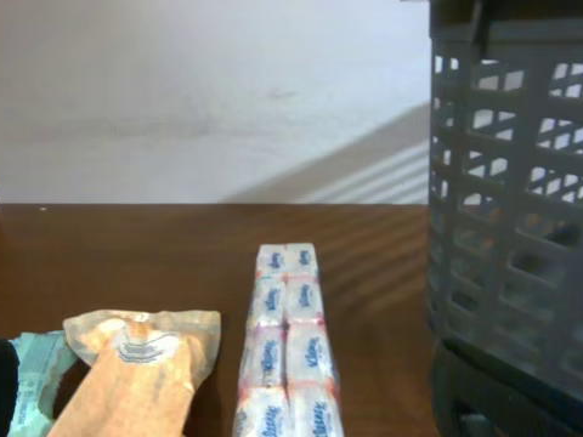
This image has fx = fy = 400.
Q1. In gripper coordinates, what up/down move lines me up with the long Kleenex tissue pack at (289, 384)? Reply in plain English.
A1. The TCP, moving up or down in the end effector's frame to center on the long Kleenex tissue pack at (289, 384), needs to go 12.2 centimetres down.

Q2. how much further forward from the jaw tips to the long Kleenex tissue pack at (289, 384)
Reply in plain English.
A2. Along the tool axis, the long Kleenex tissue pack at (289, 384) sits beyond the tool tip by 9.9 centimetres.

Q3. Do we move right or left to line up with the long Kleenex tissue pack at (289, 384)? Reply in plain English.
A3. With the gripper as reference, the long Kleenex tissue pack at (289, 384) sits to the right.

